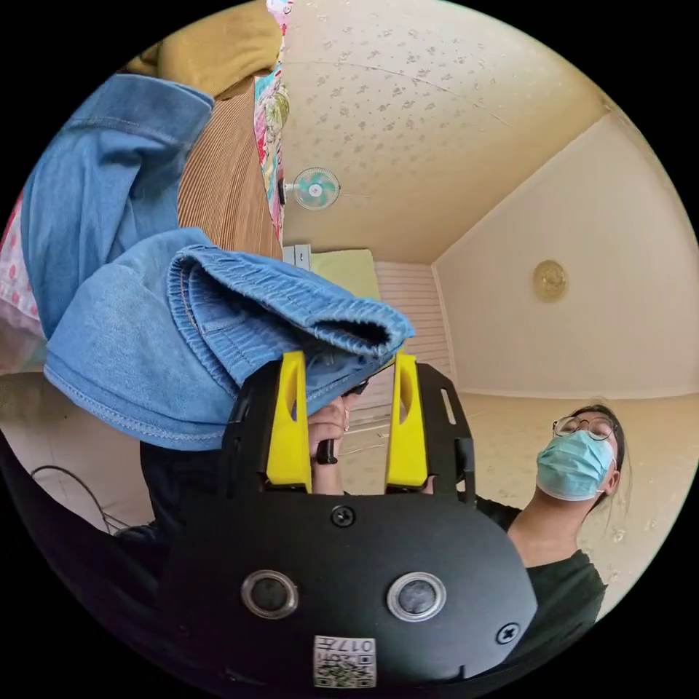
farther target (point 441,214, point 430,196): point 441,214
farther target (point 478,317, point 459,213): point 478,317
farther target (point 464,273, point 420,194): point 464,273
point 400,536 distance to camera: 4 cm
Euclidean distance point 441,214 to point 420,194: 52 cm
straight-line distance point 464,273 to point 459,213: 97 cm
